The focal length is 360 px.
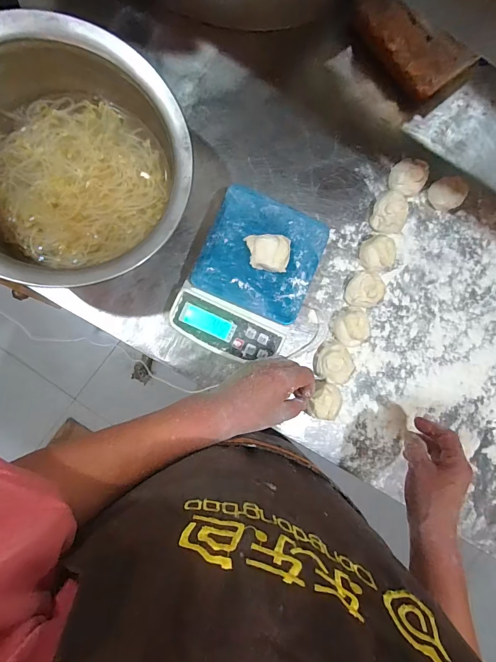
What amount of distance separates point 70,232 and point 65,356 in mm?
861

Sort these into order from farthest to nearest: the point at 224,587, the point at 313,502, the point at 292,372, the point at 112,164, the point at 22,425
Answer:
the point at 22,425 > the point at 112,164 > the point at 292,372 > the point at 313,502 > the point at 224,587

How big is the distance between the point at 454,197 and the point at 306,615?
54.9 centimetres

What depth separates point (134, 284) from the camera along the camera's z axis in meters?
0.499

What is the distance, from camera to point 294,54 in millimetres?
557

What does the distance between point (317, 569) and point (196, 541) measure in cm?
7.9

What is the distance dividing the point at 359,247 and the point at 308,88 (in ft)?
0.905

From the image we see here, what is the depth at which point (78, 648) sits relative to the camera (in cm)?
13.8

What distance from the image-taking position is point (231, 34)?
1.844 ft

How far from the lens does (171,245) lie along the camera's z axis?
506 millimetres

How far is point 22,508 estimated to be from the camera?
0.229m

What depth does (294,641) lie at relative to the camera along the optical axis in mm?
172

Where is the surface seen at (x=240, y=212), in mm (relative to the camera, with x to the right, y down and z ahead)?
(-10, -157, 469)

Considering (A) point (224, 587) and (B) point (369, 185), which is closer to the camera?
(A) point (224, 587)

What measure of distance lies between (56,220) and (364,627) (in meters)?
0.480

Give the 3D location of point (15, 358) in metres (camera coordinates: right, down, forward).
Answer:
(-0.748, 0.089, 1.146)

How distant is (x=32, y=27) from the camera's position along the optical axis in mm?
340

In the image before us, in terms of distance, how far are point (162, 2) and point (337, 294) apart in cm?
51.5

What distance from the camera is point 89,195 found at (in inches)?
17.10

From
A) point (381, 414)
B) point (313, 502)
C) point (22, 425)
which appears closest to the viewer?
point (313, 502)

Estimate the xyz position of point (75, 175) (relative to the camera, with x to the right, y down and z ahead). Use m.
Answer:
(-0.208, -0.188, 0.430)

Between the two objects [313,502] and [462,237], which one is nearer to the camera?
[313,502]

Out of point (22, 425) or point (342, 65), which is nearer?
point (342, 65)
